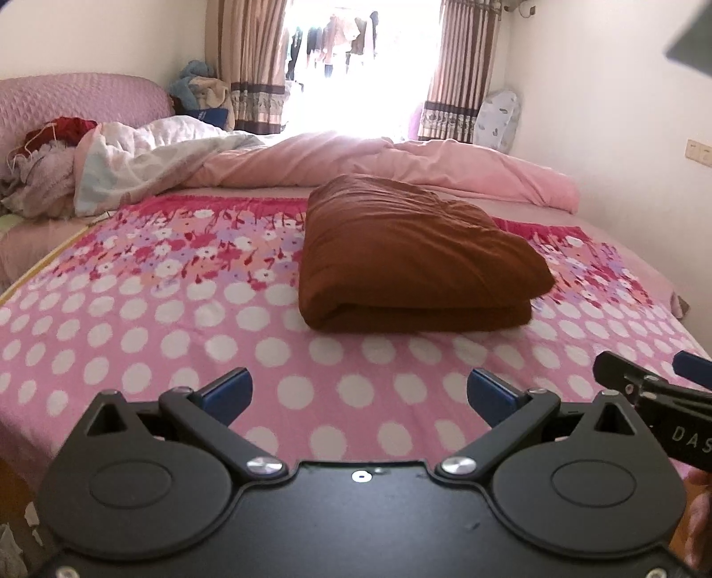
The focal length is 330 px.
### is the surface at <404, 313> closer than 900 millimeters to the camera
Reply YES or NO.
YES

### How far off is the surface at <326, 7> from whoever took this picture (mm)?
2210

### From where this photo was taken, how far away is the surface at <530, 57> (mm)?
1820

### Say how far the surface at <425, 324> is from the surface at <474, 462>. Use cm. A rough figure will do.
30

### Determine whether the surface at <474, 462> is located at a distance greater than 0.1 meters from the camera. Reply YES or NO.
NO

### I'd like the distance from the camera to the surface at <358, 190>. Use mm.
460

